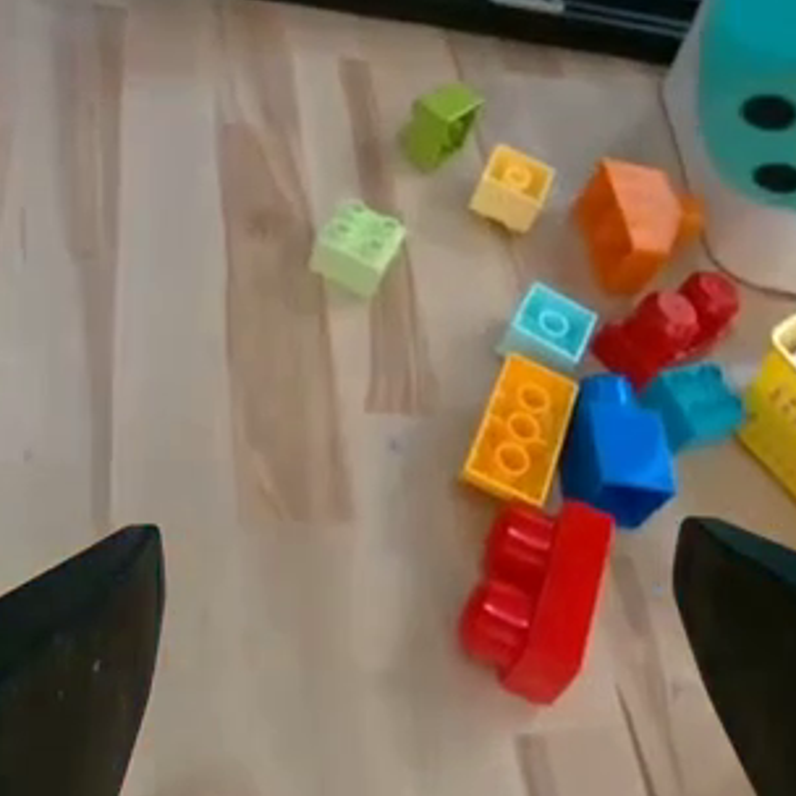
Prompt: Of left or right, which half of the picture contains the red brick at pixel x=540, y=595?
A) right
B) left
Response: A

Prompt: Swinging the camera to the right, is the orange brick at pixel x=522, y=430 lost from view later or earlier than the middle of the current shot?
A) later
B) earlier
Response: A

